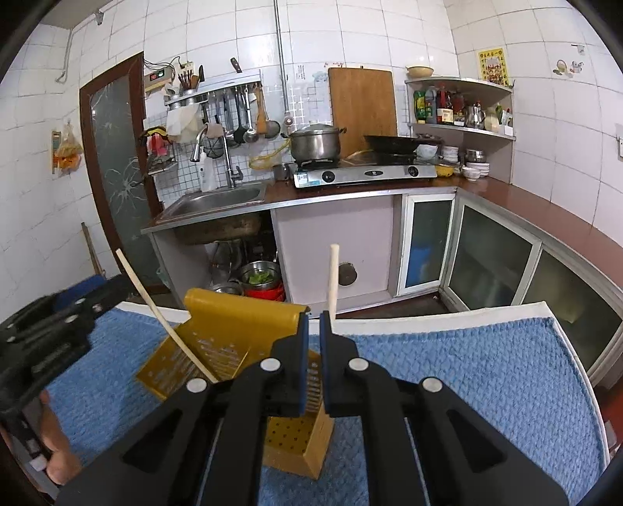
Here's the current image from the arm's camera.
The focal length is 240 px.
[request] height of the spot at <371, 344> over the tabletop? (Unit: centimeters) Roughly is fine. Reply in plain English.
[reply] The spot at <371, 344> is 0 cm above the tabletop.
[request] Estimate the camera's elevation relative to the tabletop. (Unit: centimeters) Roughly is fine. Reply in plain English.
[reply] The lens's height over the tabletop is 28 cm.
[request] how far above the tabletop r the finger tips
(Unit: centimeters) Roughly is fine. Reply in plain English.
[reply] The fingertips are 18 cm off the tabletop.
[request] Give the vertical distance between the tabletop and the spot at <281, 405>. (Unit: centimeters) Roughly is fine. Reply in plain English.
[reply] Relative to the tabletop, the height of the spot at <281, 405> is 21 cm.
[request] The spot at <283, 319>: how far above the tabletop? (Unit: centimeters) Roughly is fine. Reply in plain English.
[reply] The spot at <283, 319> is 16 cm above the tabletop.
